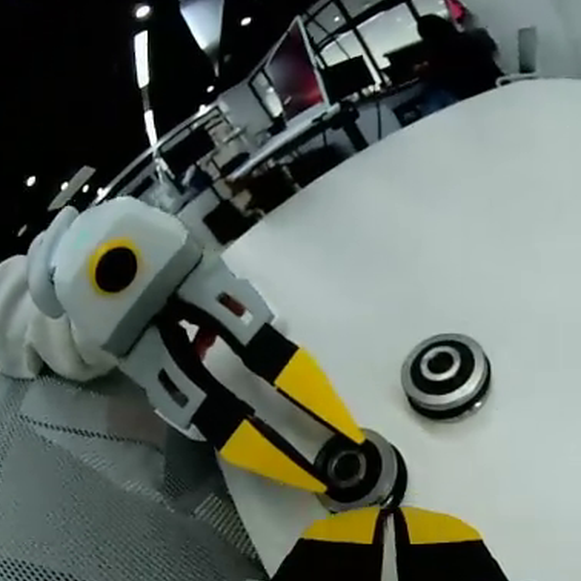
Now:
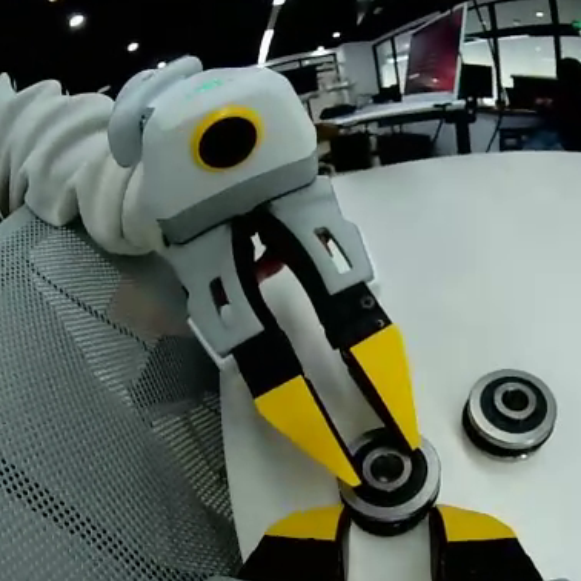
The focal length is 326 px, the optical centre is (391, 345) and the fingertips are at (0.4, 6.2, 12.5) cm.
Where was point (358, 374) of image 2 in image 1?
[293, 400]
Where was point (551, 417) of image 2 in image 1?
[481, 364]
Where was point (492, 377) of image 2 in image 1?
[417, 350]
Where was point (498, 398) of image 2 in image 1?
[425, 368]
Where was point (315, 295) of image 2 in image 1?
[238, 351]
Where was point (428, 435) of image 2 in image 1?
[371, 425]
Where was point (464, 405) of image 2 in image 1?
[405, 383]
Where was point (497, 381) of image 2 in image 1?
[421, 353]
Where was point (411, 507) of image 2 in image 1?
[377, 493]
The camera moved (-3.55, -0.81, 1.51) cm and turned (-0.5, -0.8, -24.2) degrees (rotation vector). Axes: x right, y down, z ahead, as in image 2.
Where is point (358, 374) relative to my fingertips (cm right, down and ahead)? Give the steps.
Same point in image 1: (293, 400)
Lens distortion: small
Corrected for the turn = (293, 400) rotated by (0.5, 0.8, 24.2) degrees = (285, 353)
Parallax in x = 285 - 358 = -73 px
Pixels from centre = 285 - 391 = -106 px
Depth = (focal length · move right - pixels from centre · move ahead) / parallax = (326 · (-3.55) - (-106) · 1.51) / (-73) = (-1157.3 - (-160.06)) / (-73) = -997.24 / (-73) = 13.7 cm
Right of the camera = (x - centre x) · depth / focal length = (358 - 391) · 13.7 / 326 = -1.4 cm
Down from the camera = (y - centre y) · depth / focal length = (374 - 345) · 13.7 / 326 = 1.2 cm
From the fingertips = (right, down, depth) - fingertips = (-1.4, 1.2, 13.7) - (0.4, 6.2, 12.5) = (-1.8, -5.0, 1.2) cm
Between the fingers? no
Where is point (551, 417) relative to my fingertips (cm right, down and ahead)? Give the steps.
Same point in image 1: (481, 364)
Lens distortion: too large to triangulate
Estimated depth ≈ 13.1 cm
Right of the camera ≈ 7.2 cm
Down from the camera ≈ 3.2 cm
From the fingertips = (right, down, depth) - fingertips = (7.2, 3.2, 13.1) - (0.4, 6.2, 12.5) = (6.8, -3.0, 0.6) cm
Between the fingers? no
